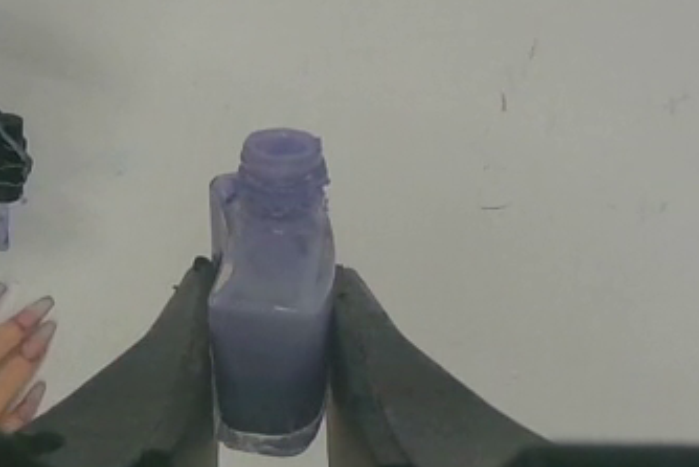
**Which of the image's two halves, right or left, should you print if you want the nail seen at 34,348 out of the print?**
Right.

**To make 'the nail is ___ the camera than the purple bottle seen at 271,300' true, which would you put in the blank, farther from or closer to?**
Farther from.

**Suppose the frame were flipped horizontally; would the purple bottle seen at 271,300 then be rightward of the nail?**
No.

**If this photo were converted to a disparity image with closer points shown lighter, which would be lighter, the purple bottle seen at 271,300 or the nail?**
The purple bottle.

